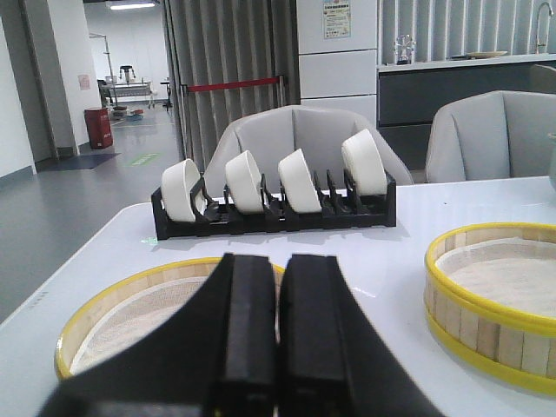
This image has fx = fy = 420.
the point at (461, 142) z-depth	1050 millimetres
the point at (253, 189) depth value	710 millimetres
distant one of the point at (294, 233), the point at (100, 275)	the point at (294, 233)
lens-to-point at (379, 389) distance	70 millimetres
